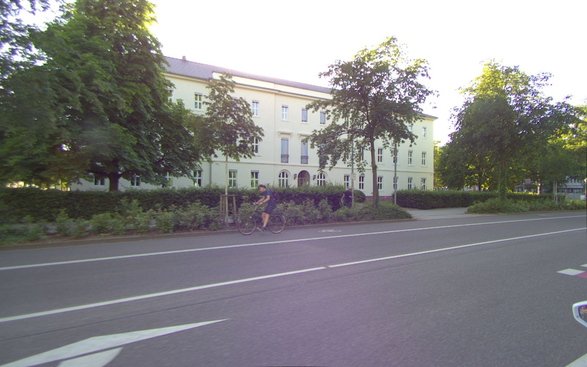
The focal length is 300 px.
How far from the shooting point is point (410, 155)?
4797cm

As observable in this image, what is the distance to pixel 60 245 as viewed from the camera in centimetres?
832

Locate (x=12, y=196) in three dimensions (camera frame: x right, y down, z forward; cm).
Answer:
(-1198, 44, 1275)

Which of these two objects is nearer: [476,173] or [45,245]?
[45,245]

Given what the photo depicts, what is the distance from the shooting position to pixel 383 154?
1786 inches

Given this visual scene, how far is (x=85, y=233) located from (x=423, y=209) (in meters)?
22.5

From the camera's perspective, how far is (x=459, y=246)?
24.9ft

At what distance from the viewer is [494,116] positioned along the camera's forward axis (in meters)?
20.7

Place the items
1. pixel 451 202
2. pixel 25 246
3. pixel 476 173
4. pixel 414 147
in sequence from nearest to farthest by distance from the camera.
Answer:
pixel 25 246 < pixel 451 202 < pixel 476 173 < pixel 414 147

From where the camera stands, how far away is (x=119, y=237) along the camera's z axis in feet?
31.3

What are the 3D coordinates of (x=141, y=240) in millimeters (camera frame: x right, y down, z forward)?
(-4728, 1617, 9200)

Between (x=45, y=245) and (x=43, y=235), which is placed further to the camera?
(x=43, y=235)

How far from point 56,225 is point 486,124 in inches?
1010

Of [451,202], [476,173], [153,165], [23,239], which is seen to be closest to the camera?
[23,239]

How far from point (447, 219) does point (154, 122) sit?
1843cm

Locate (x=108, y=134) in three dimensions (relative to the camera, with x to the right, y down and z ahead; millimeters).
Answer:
(-9020, -2376, 14491)

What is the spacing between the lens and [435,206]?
90.0ft

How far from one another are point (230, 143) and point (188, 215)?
11.2 feet

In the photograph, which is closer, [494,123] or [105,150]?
[105,150]

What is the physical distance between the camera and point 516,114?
20.4 meters

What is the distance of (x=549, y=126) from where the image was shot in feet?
67.8

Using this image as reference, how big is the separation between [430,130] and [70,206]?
49.5 metres

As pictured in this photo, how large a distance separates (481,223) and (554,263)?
26.6 feet
